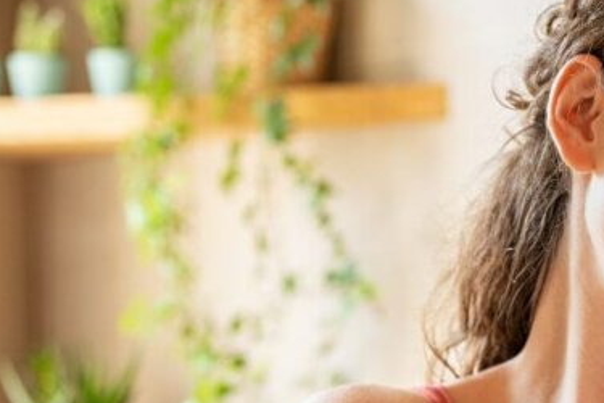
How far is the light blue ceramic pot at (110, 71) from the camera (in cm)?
199.8
